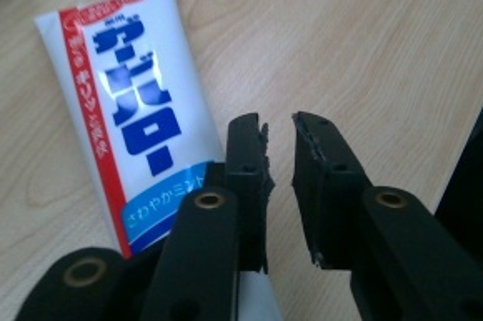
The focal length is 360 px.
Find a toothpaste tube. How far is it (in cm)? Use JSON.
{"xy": [115, 44], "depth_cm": 13.6}
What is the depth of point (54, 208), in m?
0.131
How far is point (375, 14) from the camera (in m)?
0.184
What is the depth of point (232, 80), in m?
0.160
